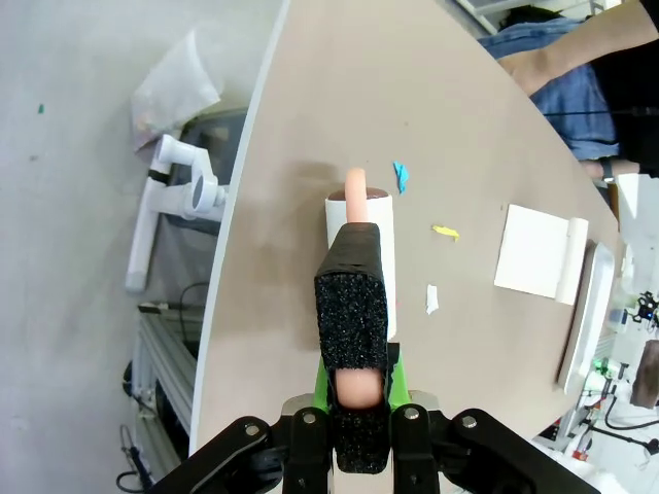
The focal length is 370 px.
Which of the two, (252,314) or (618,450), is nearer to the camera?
(252,314)

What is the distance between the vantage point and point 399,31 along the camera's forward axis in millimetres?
284

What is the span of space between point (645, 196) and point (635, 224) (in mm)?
304

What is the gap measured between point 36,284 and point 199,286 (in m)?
0.471

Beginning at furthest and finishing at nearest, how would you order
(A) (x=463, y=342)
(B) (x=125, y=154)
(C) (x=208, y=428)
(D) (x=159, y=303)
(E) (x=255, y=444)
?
(D) (x=159, y=303), (B) (x=125, y=154), (A) (x=463, y=342), (C) (x=208, y=428), (E) (x=255, y=444)

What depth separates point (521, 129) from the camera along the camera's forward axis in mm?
433

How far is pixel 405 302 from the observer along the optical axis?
331 mm

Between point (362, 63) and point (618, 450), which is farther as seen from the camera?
point (618, 450)

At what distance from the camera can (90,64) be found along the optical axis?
0.756 m

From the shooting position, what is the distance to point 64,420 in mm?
812

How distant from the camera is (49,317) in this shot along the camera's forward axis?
2.578 feet

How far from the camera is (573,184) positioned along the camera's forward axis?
0.590 meters

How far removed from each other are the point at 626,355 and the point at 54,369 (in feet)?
11.644

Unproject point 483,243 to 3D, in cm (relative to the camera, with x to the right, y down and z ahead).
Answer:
(17.4, -1.0, 40.0)

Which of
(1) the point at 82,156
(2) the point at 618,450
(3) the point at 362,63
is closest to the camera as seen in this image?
(3) the point at 362,63

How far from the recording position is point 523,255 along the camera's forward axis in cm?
41.8

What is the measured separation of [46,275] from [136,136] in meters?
0.436

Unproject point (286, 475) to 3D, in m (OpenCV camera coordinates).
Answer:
(-0.011, 0.055, 0.080)

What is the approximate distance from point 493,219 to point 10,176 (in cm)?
104.5

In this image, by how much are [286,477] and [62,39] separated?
1.116 meters

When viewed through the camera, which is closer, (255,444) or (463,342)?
(255,444)

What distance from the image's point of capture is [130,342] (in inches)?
36.49

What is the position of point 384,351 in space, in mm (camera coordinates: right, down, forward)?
(15, 27, 100)
